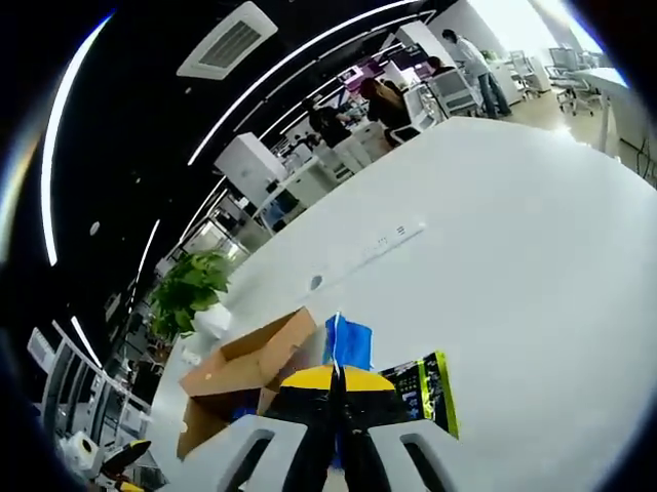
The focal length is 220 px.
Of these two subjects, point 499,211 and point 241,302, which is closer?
point 499,211

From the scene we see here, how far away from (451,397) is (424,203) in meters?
0.36

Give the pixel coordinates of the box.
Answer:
[245,375]

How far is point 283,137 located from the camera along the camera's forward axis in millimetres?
5431

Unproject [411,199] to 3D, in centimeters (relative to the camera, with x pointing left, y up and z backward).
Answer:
(-16.4, 14.4, -45.1)

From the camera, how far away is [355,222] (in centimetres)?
55.4

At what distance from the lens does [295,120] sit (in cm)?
519.8

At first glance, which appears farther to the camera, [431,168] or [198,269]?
[198,269]

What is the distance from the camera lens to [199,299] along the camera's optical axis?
56.6 centimetres

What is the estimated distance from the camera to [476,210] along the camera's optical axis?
29.1 centimetres

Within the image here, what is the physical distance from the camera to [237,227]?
5.52m

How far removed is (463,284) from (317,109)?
2.71m

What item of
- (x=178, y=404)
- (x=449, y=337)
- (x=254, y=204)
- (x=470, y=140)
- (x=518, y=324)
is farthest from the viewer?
(x=254, y=204)

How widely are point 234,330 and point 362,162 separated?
255.5 cm

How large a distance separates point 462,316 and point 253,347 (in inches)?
15.65

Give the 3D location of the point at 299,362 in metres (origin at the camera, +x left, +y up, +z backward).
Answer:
(0.063, -0.164, -0.334)

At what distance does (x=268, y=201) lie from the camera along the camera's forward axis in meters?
3.41

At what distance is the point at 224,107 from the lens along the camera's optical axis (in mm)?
2707
